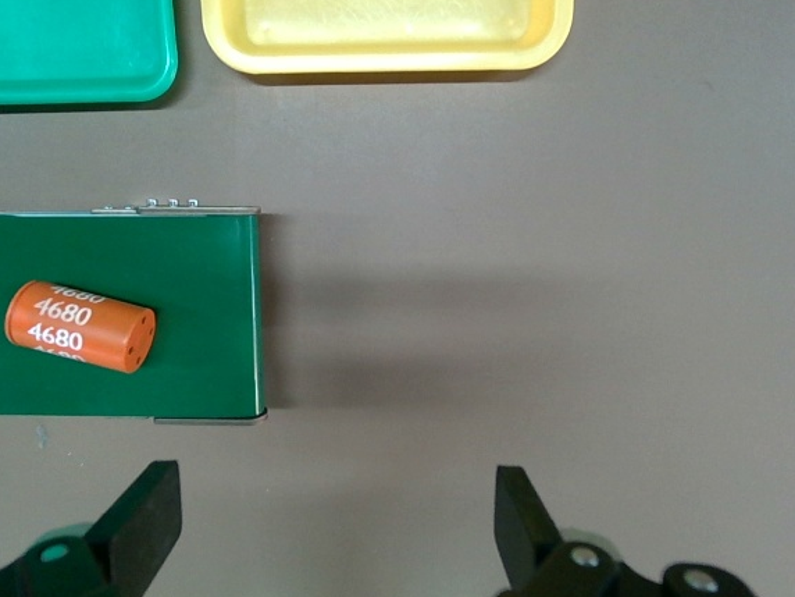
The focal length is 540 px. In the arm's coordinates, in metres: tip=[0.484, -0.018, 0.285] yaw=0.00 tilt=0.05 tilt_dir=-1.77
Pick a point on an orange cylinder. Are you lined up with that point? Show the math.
Orange cylinder: at (77, 324)
Where the gripper would land: (365, 295)
Gap right in the picture ≈ -0.193 m
Gap up in the picture ≈ 0.000 m
Picture right, in the arm's axes = (cos(yaw), sin(yaw)) = (cos(0.00), sin(0.00)) = (1.000, 0.000)
Picture up, in the arm's axes = (-sin(yaw), cos(yaw)) = (0.000, 1.000)
Move = gap right × picture right + gap up × picture up = -0.193 × (1.000, 0.000) + 0.000 × (0.000, 1.000) = (-0.193, 0.000) m
Goal = tip + move = (0.484, -0.018) + (-0.193, 0.000) = (0.291, -0.018) m
Distance to move = √((-0.193)² + 0.000²) = 0.193 m
Lined up (within 0.02 m)? 0.193 ≥ 0.02, so no
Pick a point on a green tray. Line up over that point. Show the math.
Green tray: at (178, 259)
Where the gripper would land: (365, 295)
Gap right in the picture ≈ -0.129 m
Gap up in the picture ≈ 0.041 m
Picture right, in the arm's axes = (cos(yaw), sin(yaw)) = (cos(0.00), sin(0.00)) = (1.000, 0.000)
Picture up, in the arm's axes = (-sin(yaw), cos(yaw)) = (0.000, 1.000)
Move = gap right × picture right + gap up × picture up = -0.129 × (1.000, 0.000) + 0.041 × (0.000, 1.000) = (-0.129, 0.041) m
Goal = tip + move = (0.484, -0.018) + (-0.129, 0.041) = (0.355, 0.023) m
Distance to move = √((-0.129)² + 0.041²) = 0.135 m
Lined up before moving (within 0.02 m)? 0.135 ≥ 0.02, so no
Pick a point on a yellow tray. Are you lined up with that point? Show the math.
Yellow tray: at (287, 9)
Where the gripper would land: (365, 295)
Gap right in the picture ≈ -0.055 m
Gap up in the picture ≈ 0.222 m
Picture right, in the arm's axes = (cos(yaw), sin(yaw)) = (cos(0.00), sin(0.00)) = (1.000, 0.000)
Picture up, in the arm's axes = (-sin(yaw), cos(yaw)) = (0.000, 1.000)
Move = gap right × picture right + gap up × picture up = -0.055 × (1.000, 0.000) + 0.222 × (0.000, 1.000) = (-0.055, 0.222) m
Goal = tip + move = (0.484, -0.018) + (-0.055, 0.222) = (0.429, 0.204) m
Distance to move = √((-0.055)² + 0.222²) = 0.229 m
Lined up (within 0.02 m)? 0.229 ≥ 0.02, so no
